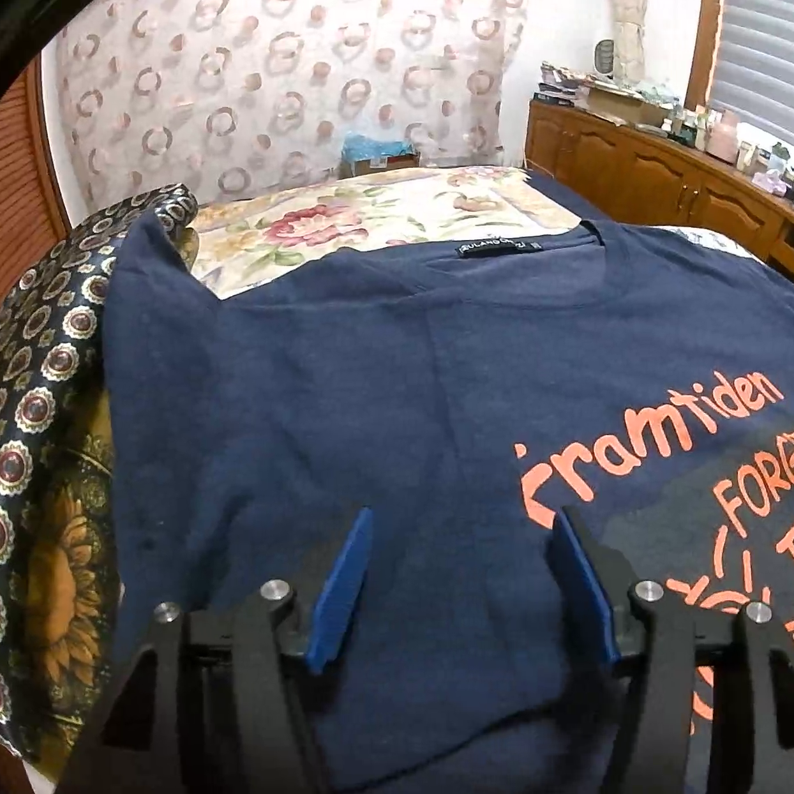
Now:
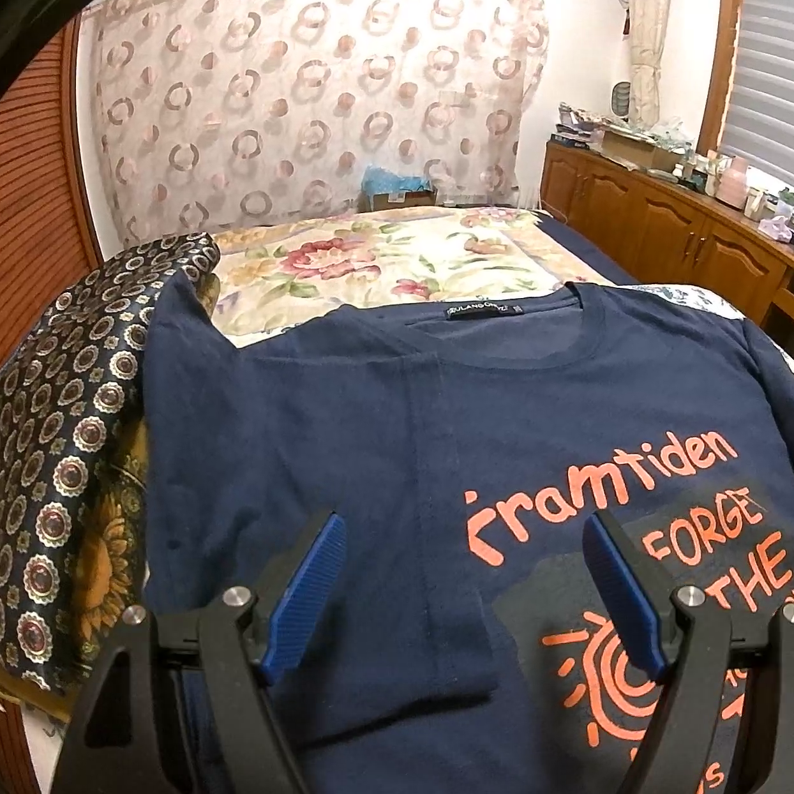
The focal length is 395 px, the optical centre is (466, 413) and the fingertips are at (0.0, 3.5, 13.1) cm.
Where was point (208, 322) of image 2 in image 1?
[185, 271]
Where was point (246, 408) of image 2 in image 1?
[232, 365]
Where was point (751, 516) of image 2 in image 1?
out of view
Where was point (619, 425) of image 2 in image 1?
[667, 365]
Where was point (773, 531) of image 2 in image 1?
out of view
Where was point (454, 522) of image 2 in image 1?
[505, 482]
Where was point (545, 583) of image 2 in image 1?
[621, 546]
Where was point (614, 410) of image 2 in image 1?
[658, 348]
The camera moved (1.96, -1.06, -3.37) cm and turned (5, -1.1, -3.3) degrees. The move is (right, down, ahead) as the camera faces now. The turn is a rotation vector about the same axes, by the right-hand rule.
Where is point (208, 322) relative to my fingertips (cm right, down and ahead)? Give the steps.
Same point in image 1: (185, 271)
Lens distortion: too large to triangulate
Estimated depth ≈ 18.0 cm
Right of the camera ≈ -14.2 cm
Down from the camera ≈ -5.0 cm
Offset = (right, down, depth) − fingertips = (-14.2, -5.0, 18.0) − (0.0, 3.5, 13.1) = (-14.2, -8.5, 4.9) cm
Is that point where the fingertips would close? no
